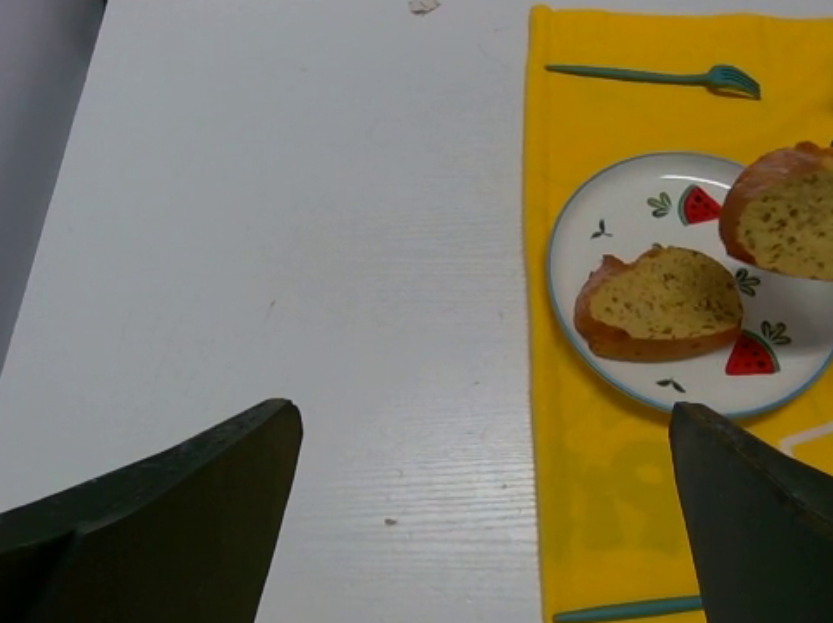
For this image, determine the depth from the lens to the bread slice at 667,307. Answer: 17.1 inches
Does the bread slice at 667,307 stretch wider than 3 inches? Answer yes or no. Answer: yes
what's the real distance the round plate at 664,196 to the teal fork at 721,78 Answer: 5.2 inches
